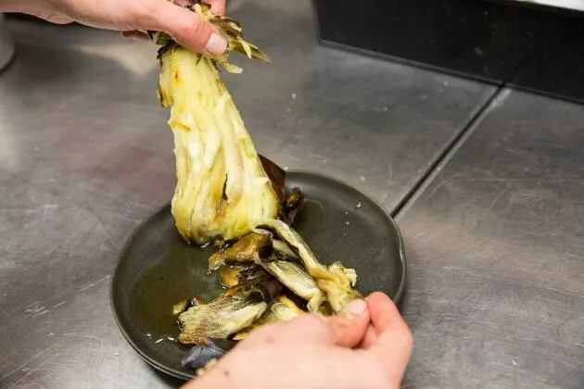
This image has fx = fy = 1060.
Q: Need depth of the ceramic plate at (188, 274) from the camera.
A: The camera is separated from the ceramic plate at (188, 274) by 804 mm.
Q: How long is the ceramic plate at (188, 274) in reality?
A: The overall length of the ceramic plate at (188, 274) works out to 220 mm.
